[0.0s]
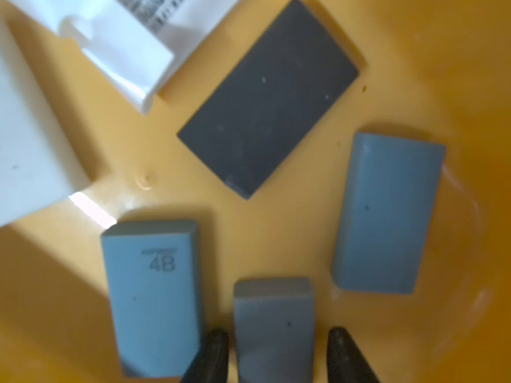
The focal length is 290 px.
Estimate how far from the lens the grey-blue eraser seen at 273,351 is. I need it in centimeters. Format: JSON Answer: {"result_cm": 8.8}
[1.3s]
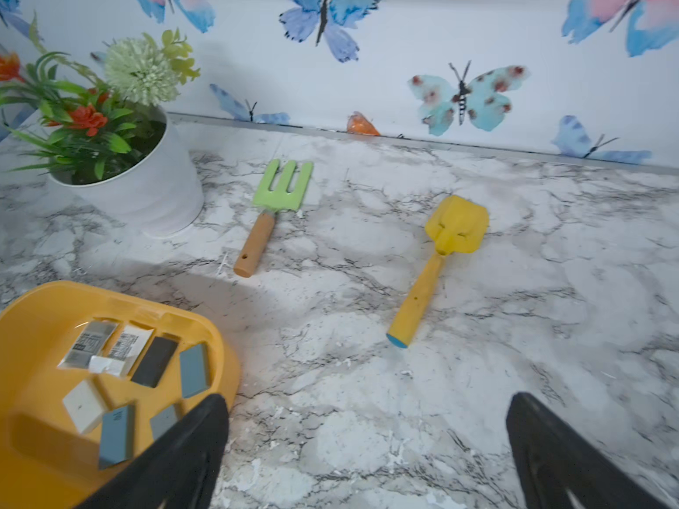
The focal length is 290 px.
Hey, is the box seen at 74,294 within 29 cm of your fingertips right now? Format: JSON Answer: {"result": false}
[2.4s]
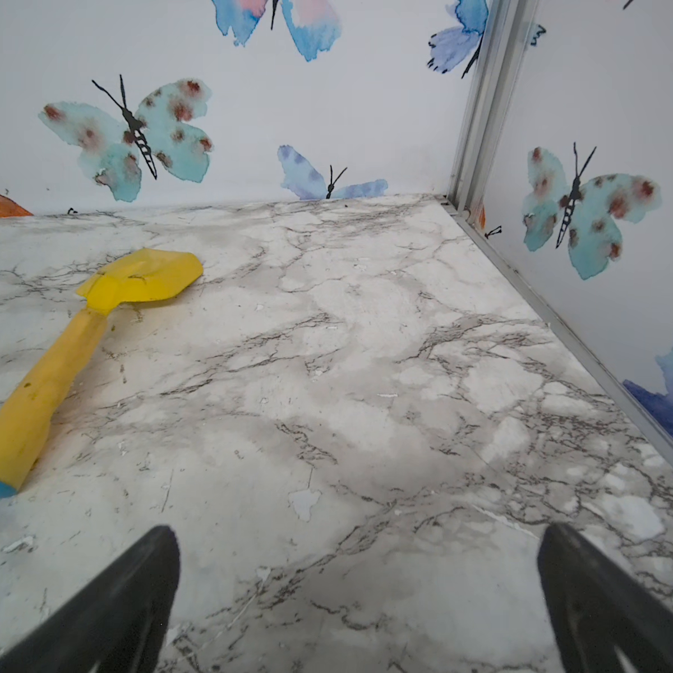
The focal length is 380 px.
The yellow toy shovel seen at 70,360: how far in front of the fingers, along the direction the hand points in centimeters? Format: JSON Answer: {"result_cm": 11.8}
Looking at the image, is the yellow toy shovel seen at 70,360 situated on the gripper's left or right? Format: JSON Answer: {"result": "left"}
